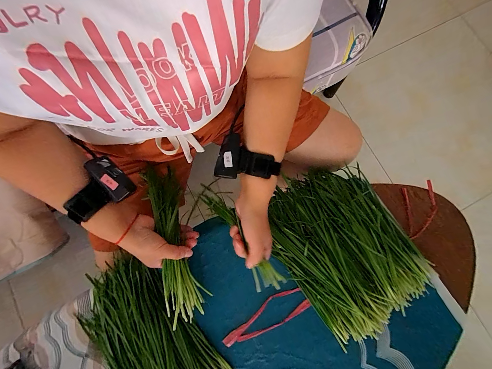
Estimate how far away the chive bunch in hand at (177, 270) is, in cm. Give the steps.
Edge pixels: (155, 168), (185, 321)
Actual span: about 29.0 cm
Span in the image = sqrt((185 - 155)^2 + (321 - 168)^2) = 156 px
Focal length: about 210 px
Distance from the camera = focal length * actual span / span in the image = 210 * 29.0 / 156 = 39.0 cm
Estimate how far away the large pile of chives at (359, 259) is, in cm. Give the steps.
Edge pixels: (288, 180), (390, 318)
Actual span: about 35.6 cm
Span in the image = sqrt((390 - 288)^2 + (318 - 180)^2) = 172 px
Distance from the camera = focal length * actual span / span in the image = 210 * 35.6 / 172 = 43.5 cm
